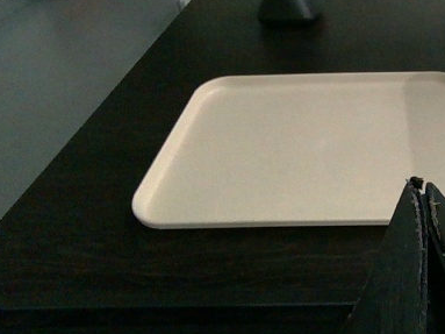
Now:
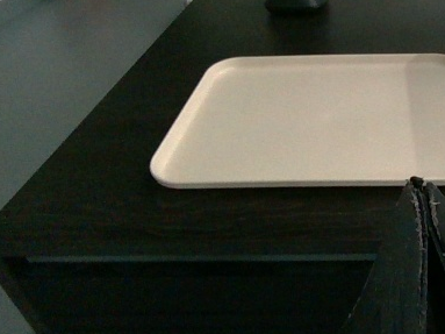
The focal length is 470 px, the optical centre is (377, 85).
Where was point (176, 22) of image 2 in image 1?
[164, 36]
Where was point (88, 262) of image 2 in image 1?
[65, 313]
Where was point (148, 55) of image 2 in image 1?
[134, 73]
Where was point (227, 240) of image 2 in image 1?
[214, 288]
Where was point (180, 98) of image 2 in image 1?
[167, 122]
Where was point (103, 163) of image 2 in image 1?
[84, 198]
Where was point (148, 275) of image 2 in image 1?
[130, 325]
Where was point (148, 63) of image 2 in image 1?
[134, 82]
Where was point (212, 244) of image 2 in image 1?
[198, 293]
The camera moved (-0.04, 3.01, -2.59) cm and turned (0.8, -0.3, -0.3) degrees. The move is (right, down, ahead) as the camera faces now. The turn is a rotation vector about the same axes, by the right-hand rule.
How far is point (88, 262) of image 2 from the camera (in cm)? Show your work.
In image 1: (65, 313)
Lens distortion: small
Without the rotation = (65, 313) rotated by (-0.8, 0.3, 0.3) degrees = (65, 319)
Shift in y = 319 - 262 = 57 px
Pixels from centre = 319 - 85 = 234 px
Depth = (focal length × move down - pixels from centre × move ahead) / shift = (470 × 3.01 - 234 × (-2.59)) / 57 = (1414.7 - (-606.06)) / 57 = 2020.76 / 57 = 35.5 cm
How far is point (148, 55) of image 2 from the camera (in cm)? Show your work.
In image 1: (134, 73)
Lens distortion: small
Without the rotation = (134, 73) rotated by (-0.8, 0.3, 0.3) degrees = (137, 78)
Shift in y = 78 - 55 = 23 px
Pixels from centre = 78 - 85 = -7 px
Depth = (focal length × move down - pixels from centre × move ahead) / shift = (470 × 3.01 - (-7) × (-2.59)) / 23 = (1414.7 - 18.13) / 23 = 1396.57 / 23 = 60.7 cm
